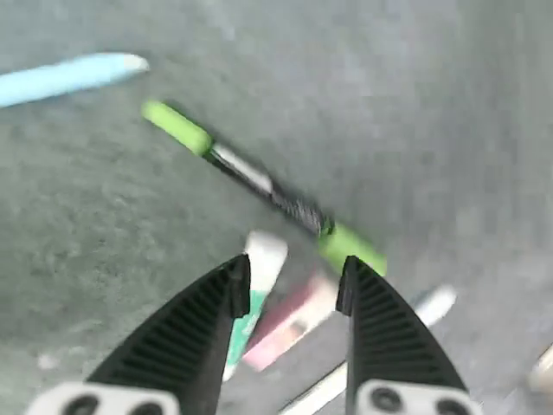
The depth of point (102, 159) is 175 millimeters.
The green pen at (258, 180) is farther from the camera than the blue pen at (61, 78) by 28 millimeters.
The depth of point (523, 148) is 206 millimeters.
distance from the green pen at (258, 180) to point (97, 99) is roughly 76 millimeters
Looking through the camera, point (154, 106) is about 163 millimeters away.
The distance from the camera to point (406, 273) comes out to 226 millimeters.
Depth-wise, of point (132, 361) and point (164, 166), the nearer is point (132, 361).
In camera coordinates, point (97, 99) has a depth of 165 millimeters.
